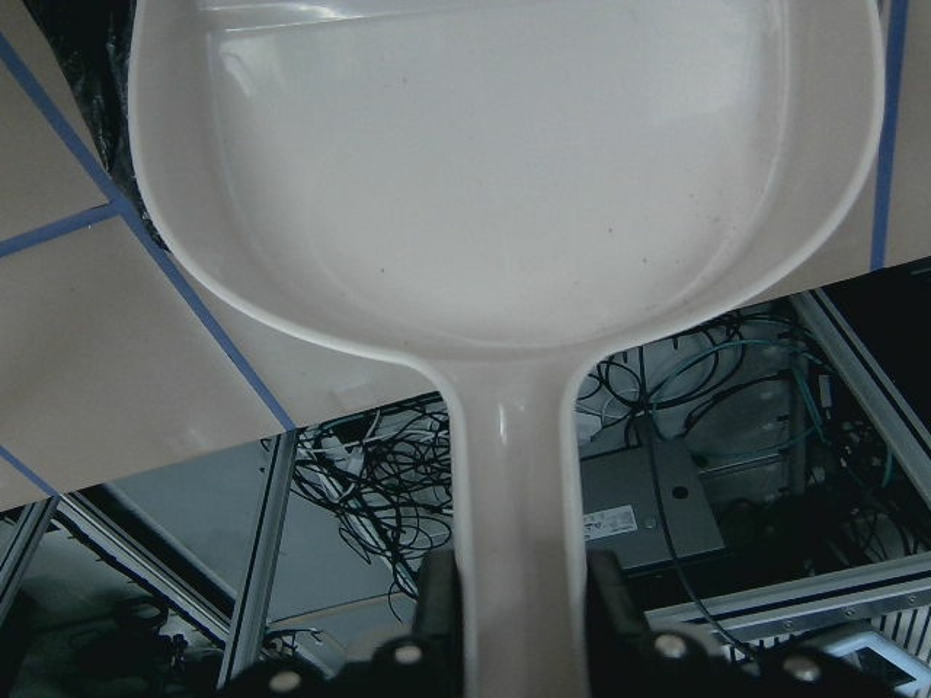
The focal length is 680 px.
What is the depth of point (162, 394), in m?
0.606
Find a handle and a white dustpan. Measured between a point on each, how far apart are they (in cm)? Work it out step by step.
Handle: at (515, 457), depth ≈ 16.0 cm
White dustpan: at (486, 195), depth ≈ 23.9 cm
Gap in the image plane ≈ 8.0 cm
Depth gap = 23.9 - 16.0 = 7.9 cm
Total distance = sqrt(gap in the image plane^2 + depth gap^2) = sqrt(8.0^2 + 7.9^2) = 11.2 cm
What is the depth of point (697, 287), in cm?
21.9
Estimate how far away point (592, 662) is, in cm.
13.5
